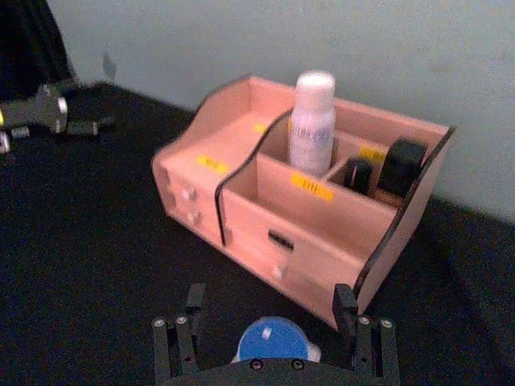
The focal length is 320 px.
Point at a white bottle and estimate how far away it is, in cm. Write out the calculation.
Pixel: (311, 130)
Opposite edges: (306, 172), (320, 72)
Apparent size = √((320 - 306)² + (172 - 72)²) = 101 px
Physical size ≈ 9.8 cm
Depth = focal length × physical size / apparent size = 320 × 9.8 / 101 = 31.0 cm
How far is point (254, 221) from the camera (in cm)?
31.7
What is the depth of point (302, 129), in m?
0.30
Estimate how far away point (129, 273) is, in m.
0.36
